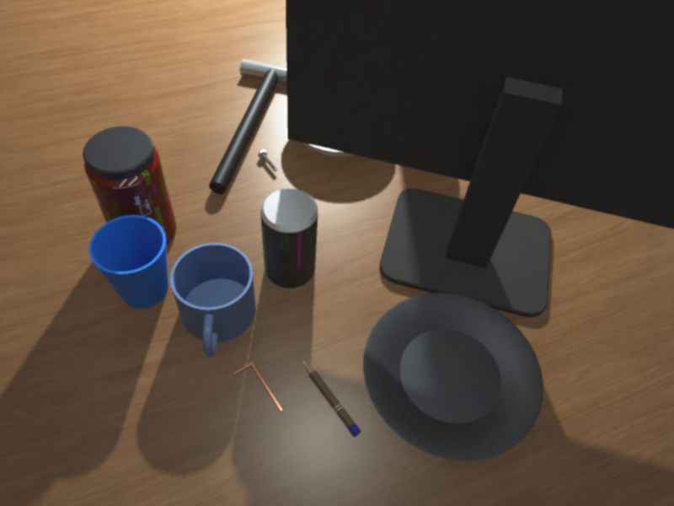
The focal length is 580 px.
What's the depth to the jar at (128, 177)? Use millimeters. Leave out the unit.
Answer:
647
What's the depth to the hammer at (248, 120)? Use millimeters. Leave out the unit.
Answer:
889
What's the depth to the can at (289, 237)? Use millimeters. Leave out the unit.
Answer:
653
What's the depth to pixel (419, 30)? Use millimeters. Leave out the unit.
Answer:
559
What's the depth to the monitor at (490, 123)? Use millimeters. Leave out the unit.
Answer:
610
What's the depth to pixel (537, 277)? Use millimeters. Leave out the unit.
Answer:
762
